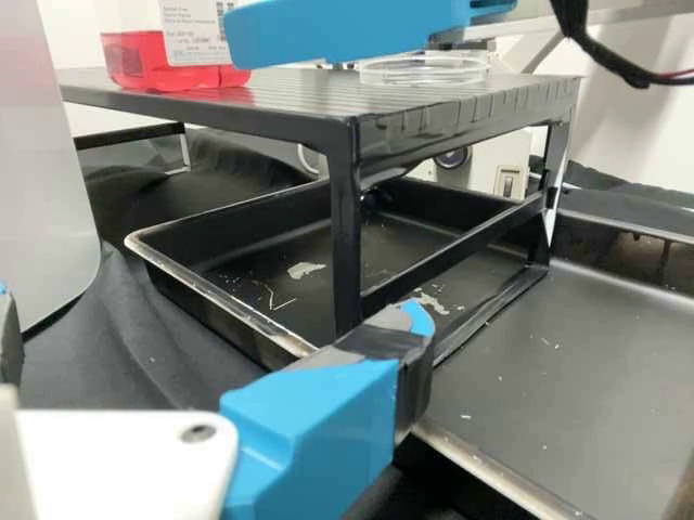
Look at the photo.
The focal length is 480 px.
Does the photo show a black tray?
yes
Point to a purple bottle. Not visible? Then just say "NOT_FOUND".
NOT_FOUND
